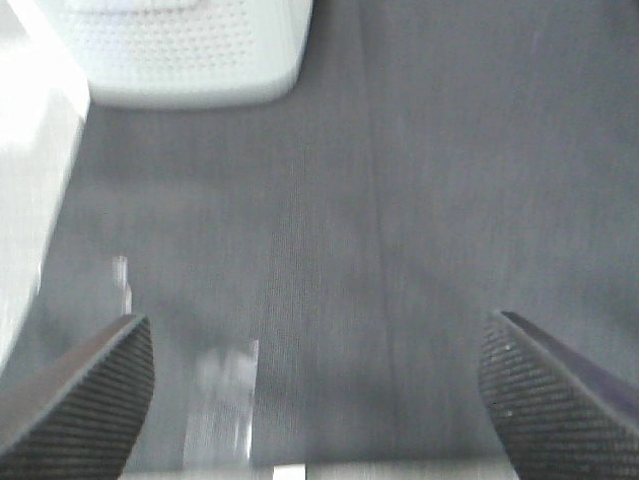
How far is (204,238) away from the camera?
0.379m

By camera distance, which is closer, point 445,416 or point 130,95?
point 445,416

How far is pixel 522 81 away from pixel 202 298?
317 millimetres

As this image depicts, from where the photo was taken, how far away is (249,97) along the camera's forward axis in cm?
40.9

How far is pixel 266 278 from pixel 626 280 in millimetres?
233

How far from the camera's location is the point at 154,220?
15.46 inches

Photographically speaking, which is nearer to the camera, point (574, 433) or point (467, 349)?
point (574, 433)

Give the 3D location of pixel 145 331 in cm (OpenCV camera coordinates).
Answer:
(-4.0, 2.1, 11.6)

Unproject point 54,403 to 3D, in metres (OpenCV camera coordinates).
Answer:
(-0.041, 0.025, 0.080)

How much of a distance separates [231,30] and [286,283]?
183 mm

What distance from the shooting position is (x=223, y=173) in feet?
1.360

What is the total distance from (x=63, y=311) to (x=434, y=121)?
31.7 centimetres

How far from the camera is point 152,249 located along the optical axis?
1.234ft

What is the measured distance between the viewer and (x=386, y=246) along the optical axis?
14.25 inches

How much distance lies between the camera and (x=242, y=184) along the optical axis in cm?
40.7

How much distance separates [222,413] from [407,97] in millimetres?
291

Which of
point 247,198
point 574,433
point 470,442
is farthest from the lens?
point 247,198

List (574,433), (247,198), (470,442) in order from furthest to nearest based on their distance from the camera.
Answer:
(247,198)
(470,442)
(574,433)

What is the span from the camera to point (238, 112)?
16.36 inches

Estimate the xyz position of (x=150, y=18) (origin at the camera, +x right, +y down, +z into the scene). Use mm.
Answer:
(-117, -154, 344)

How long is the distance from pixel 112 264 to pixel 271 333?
0.442 feet

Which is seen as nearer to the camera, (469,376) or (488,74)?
(469,376)

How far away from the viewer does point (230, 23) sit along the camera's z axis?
0.347 m
